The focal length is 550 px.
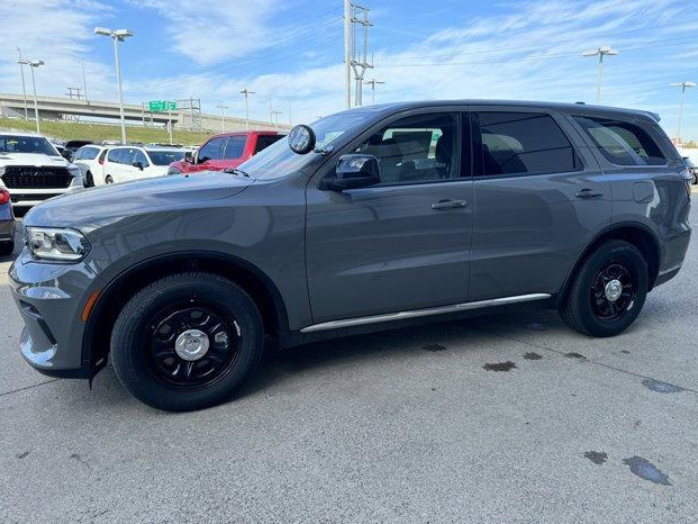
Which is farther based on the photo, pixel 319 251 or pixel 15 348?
pixel 15 348

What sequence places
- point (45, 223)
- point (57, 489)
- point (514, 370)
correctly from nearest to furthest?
point (57, 489), point (45, 223), point (514, 370)

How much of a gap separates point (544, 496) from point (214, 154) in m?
11.1

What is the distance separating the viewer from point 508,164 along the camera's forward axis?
3.84 meters

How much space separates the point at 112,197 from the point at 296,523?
1.93 m

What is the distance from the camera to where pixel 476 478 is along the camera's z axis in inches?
98.8

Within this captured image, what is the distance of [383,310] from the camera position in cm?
353

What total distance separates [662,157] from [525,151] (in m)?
1.44

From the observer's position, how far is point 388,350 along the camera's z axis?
410 cm

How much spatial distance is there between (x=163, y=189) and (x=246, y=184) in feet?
1.53

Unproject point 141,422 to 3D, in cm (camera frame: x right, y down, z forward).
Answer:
(-115, 89, 306)

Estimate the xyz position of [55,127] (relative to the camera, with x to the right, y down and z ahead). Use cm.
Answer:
(-4174, -1911, 7849)

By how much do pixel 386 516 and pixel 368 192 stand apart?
1.83 metres

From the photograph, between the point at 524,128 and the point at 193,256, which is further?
the point at 524,128

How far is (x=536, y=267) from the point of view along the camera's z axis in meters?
3.96

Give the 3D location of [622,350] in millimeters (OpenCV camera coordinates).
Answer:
(2067, 668, 4146)

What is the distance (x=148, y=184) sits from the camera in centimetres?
336

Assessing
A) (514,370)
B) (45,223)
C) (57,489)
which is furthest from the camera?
(514,370)

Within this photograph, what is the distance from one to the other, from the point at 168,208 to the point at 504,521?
220 centimetres

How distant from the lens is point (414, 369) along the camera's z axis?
3.75 meters

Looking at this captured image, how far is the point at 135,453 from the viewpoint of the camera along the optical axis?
275 cm

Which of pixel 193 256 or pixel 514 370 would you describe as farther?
pixel 514 370

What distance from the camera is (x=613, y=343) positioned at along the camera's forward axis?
4.29 metres
